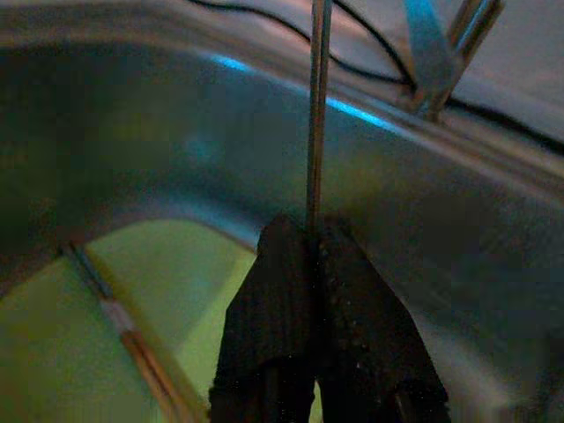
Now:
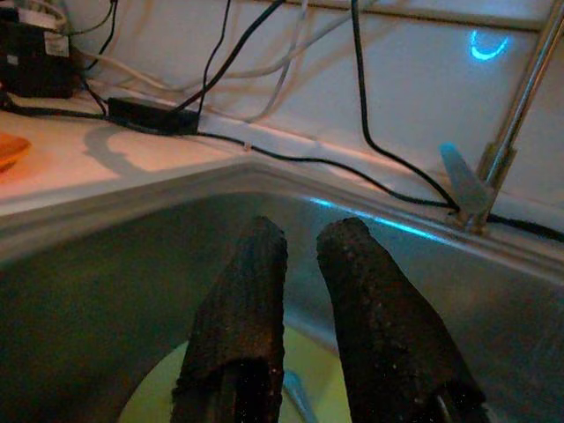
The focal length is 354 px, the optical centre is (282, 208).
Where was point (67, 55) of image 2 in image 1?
out of view
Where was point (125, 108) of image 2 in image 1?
out of view
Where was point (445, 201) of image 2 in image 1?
[400, 75]
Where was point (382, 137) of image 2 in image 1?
out of view
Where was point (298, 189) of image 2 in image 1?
[208, 46]
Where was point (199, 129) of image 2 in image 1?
out of view
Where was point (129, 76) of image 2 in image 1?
out of view
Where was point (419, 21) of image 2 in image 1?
out of view
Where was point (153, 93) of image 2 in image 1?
out of view
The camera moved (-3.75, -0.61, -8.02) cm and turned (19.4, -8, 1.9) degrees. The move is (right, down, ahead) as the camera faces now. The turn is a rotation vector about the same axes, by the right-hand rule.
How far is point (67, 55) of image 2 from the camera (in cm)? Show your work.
Same point in image 1: out of view, so can't triangulate
Estimated depth ≈ 60.0 cm
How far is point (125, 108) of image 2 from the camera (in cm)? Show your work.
Same point in image 1: out of view, so can't triangulate
Estimated depth ≈ 53.4 cm
